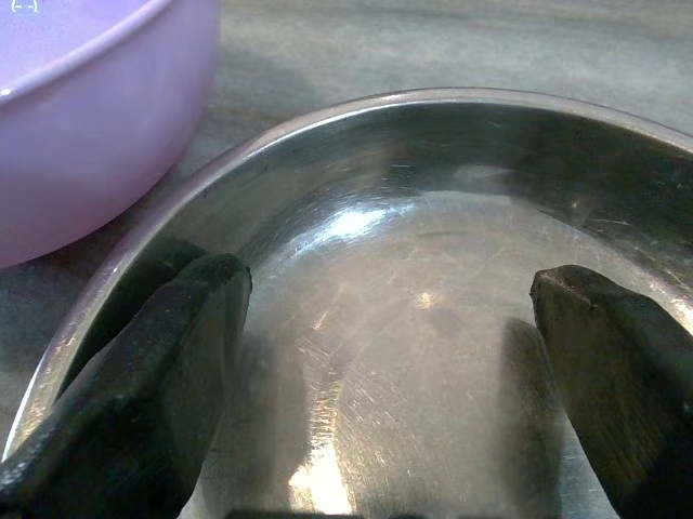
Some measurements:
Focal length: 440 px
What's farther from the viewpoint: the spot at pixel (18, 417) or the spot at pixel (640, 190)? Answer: the spot at pixel (640, 190)
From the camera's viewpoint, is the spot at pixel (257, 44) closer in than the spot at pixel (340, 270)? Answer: no
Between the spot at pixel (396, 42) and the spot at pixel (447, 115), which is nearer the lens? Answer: the spot at pixel (447, 115)
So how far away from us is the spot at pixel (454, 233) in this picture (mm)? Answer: 125 mm
